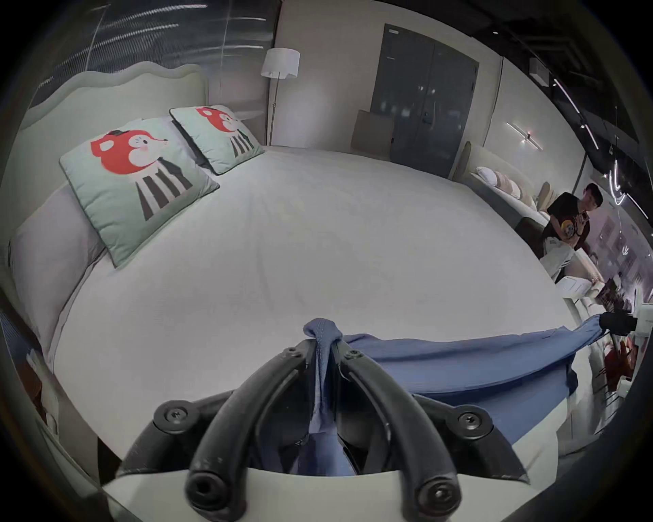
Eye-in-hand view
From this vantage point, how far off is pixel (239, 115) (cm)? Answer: The camera sees pixel (239, 115) at a depth of 141.5cm.
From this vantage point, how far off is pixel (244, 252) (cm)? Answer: The camera sees pixel (244, 252) at a depth of 35.0cm.
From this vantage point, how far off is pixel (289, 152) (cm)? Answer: The camera sees pixel (289, 152) at a depth of 98.5cm.
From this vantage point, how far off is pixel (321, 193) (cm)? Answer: The camera sees pixel (321, 193) at a depth of 57.8cm.
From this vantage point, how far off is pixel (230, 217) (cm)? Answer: The camera sees pixel (230, 217) at a depth of 43.0cm.
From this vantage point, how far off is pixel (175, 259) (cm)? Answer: The camera sees pixel (175, 259) at a depth of 31.0cm.
